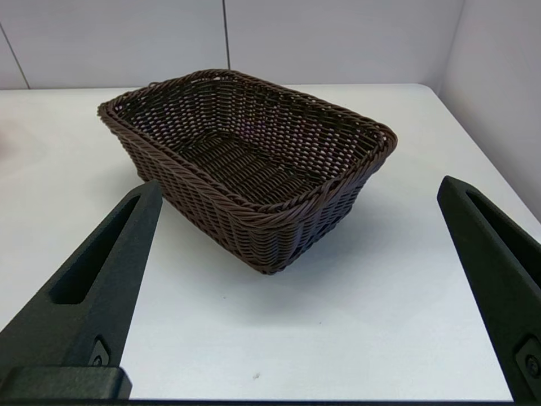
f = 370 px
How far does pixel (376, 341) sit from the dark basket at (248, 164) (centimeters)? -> 30.2 centimeters
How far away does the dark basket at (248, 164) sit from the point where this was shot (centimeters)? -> 54.1 centimeters
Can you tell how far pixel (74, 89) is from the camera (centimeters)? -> 76.0 centimeters
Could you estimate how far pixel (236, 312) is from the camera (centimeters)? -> 36.1 centimeters
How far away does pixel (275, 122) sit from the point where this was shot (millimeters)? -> 528 millimeters
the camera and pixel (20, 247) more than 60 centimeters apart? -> no
